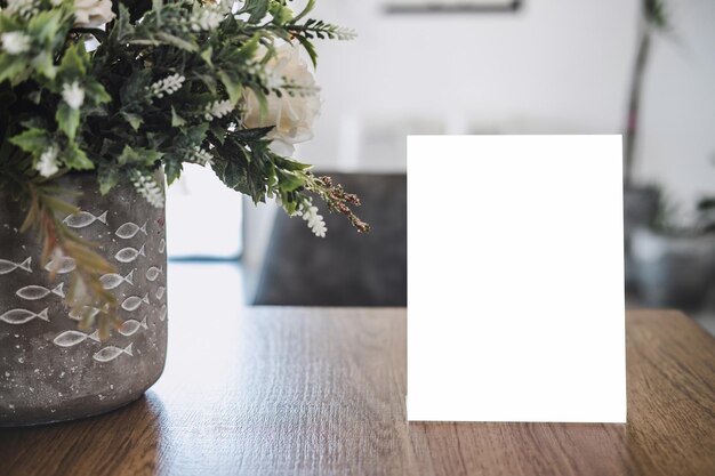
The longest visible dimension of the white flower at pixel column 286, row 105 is 0.071 m.
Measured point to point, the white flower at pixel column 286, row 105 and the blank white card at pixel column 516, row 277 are 0.195 m apart.
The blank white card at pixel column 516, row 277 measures 0.144 m across.
